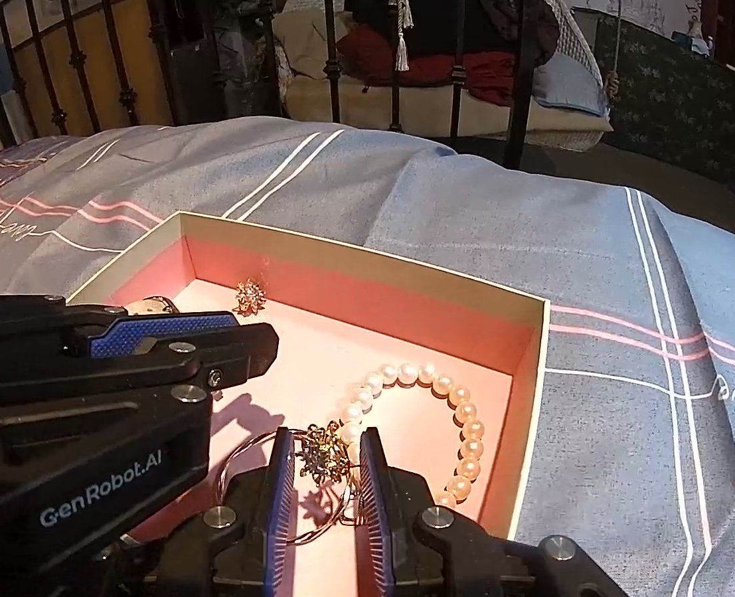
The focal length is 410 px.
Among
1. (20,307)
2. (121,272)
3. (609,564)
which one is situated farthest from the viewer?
(121,272)

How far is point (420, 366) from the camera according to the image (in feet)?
0.62

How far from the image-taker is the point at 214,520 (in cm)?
6.8

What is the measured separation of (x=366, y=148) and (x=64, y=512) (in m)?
0.36

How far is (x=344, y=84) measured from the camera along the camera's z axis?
3.806ft

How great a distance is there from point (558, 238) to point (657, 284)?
84mm

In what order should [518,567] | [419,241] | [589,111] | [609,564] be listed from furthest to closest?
[589,111]
[419,241]
[609,564]
[518,567]

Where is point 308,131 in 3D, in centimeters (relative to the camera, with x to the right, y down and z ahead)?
(-5.6, -16.9, 38.4)

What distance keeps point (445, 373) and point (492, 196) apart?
0.583 ft

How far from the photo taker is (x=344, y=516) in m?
0.14

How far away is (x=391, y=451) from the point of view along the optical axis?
0.526ft

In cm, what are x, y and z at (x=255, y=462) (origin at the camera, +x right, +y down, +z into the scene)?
(-4.5, 6.7, 15.3)

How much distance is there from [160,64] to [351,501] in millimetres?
869

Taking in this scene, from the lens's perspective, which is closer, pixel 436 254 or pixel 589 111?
pixel 436 254

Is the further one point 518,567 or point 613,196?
point 613,196

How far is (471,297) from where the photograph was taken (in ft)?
0.57

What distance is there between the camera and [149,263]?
0.651 feet

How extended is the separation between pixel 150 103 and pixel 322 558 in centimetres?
90.5

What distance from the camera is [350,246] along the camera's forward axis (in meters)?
0.18

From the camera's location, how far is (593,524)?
12.8 centimetres

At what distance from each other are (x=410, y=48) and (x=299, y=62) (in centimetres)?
37.5

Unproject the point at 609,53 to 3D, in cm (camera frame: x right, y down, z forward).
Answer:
(125.8, -126.3, 153.6)
